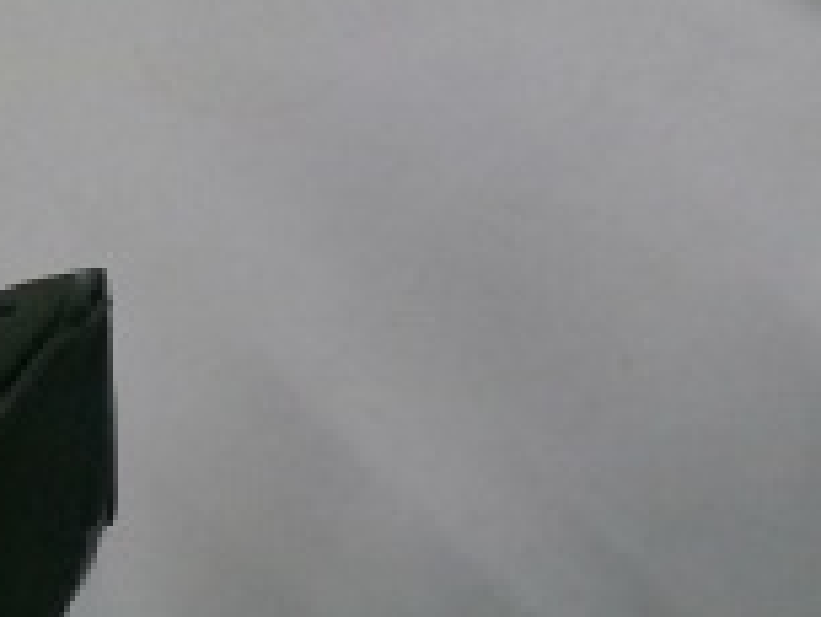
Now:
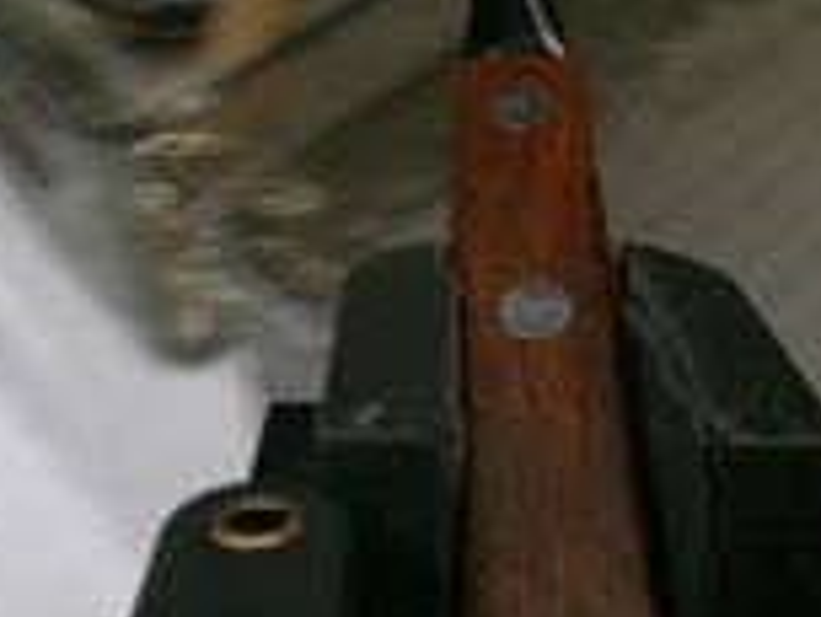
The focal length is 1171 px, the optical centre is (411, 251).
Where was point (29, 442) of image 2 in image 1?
out of view
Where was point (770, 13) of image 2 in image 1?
out of view
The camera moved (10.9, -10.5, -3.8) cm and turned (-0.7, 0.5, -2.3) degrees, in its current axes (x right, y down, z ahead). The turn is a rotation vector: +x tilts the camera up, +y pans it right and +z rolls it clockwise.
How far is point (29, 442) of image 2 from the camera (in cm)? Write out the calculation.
In image 1: out of view, so can't triangulate
Depth: about 24.1 cm
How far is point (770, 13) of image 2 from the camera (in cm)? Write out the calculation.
In image 1: out of view, so can't triangulate
Depth: about 30.1 cm
